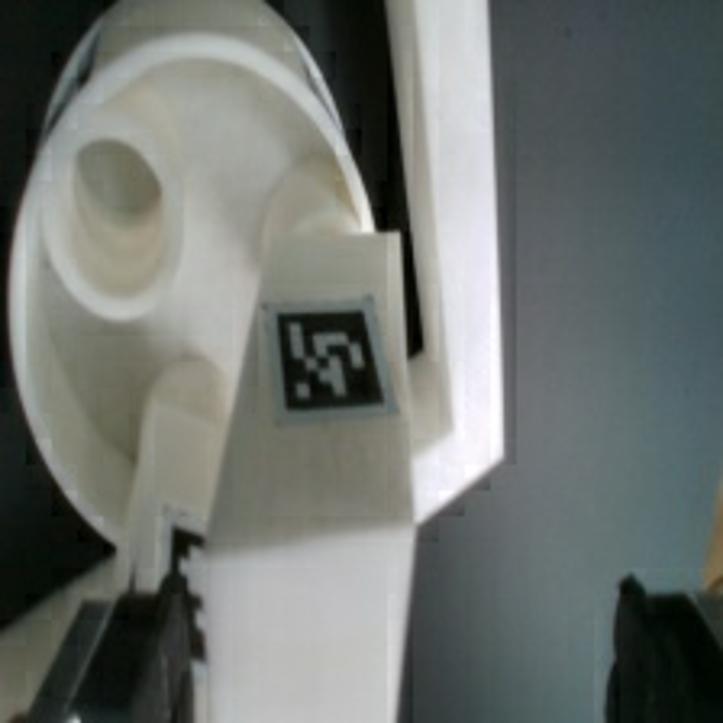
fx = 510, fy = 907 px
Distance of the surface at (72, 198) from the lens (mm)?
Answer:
134 mm
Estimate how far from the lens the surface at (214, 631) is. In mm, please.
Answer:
84 mm
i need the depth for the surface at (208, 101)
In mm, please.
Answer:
145 mm
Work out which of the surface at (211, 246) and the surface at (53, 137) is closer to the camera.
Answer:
the surface at (53, 137)
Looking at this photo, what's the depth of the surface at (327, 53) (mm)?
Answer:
164 mm
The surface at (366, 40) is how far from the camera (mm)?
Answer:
166 mm
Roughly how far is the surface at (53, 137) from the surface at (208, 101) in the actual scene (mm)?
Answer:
40 mm
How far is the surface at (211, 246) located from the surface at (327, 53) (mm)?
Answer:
51 mm
